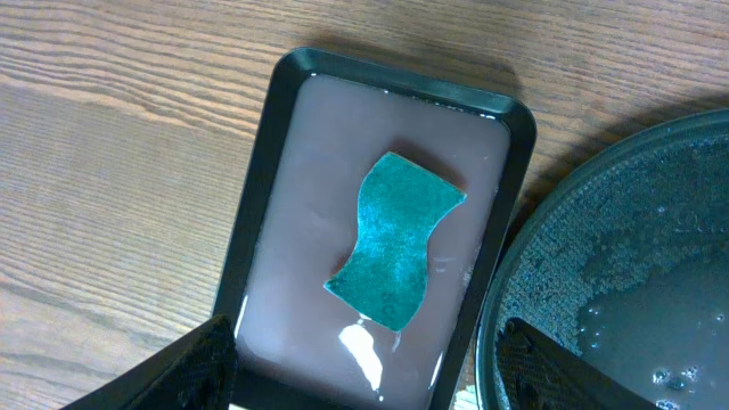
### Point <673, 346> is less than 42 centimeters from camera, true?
Yes

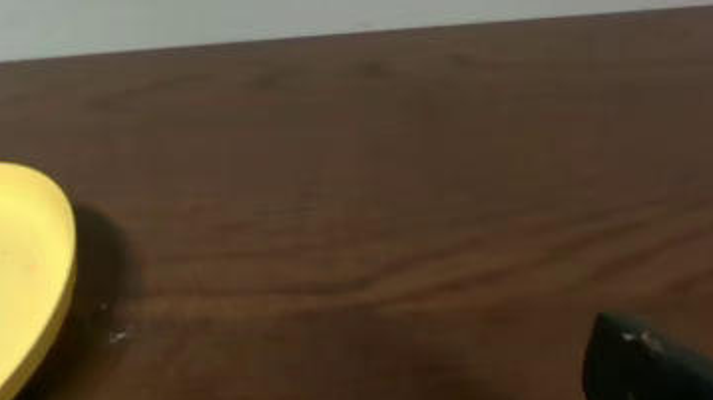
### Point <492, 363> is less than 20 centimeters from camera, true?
No

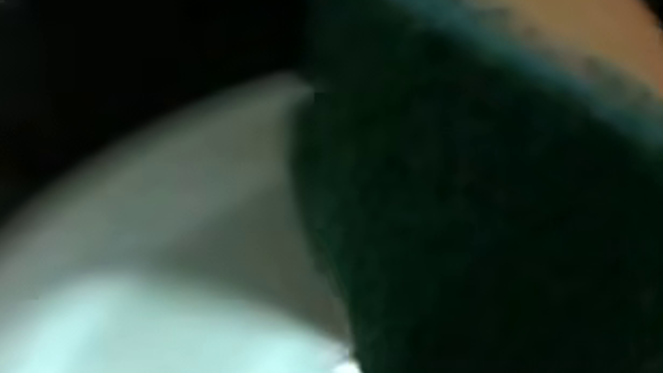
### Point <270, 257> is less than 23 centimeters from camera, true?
Yes

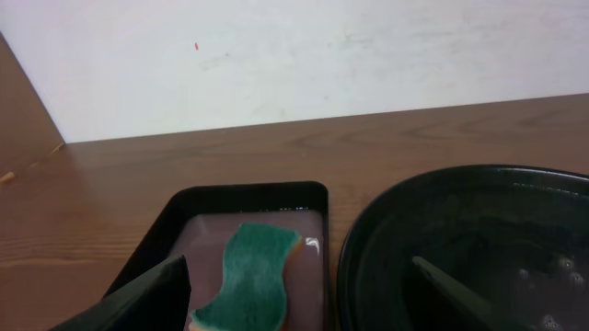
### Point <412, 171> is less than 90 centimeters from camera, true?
Yes

